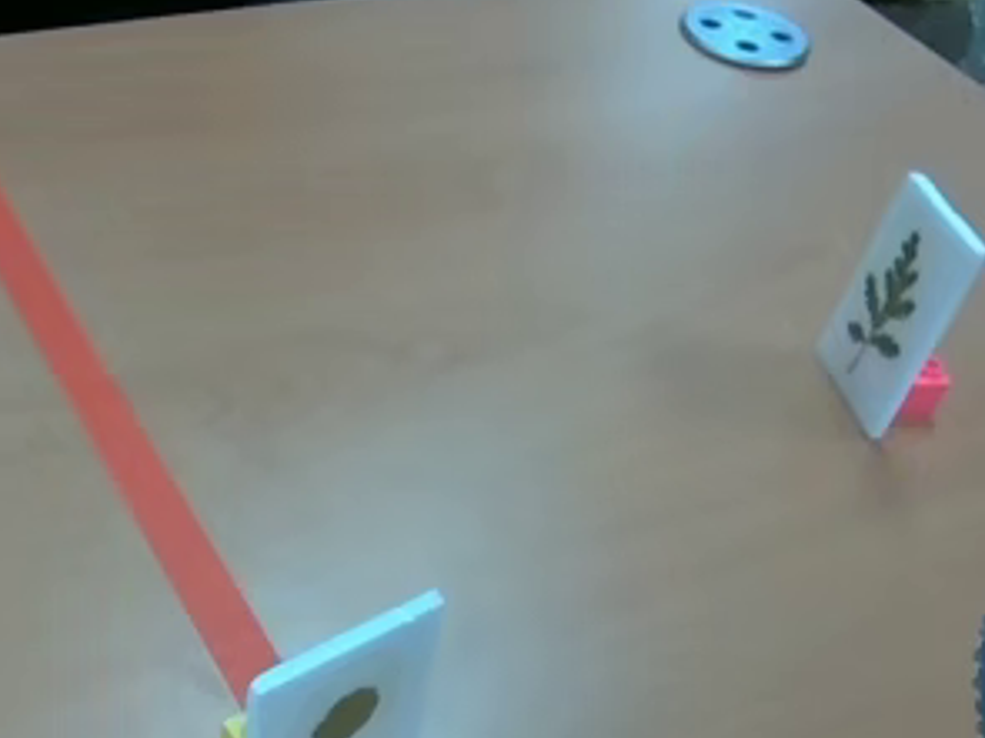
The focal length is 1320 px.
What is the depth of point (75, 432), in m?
0.463
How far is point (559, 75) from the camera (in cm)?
66.5
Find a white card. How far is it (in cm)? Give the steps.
Pixel: (916, 275)
Opposite edges: (845, 398), (951, 209)
Span in the image = √((951 − 845)² + (398 − 209)²) = 217 px
True span ≈ 8.7 cm
Distance from the camera = focal length × true span / span in the image = 1320 × 8.7 / 217 = 52.9 cm
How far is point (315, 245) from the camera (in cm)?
54.9
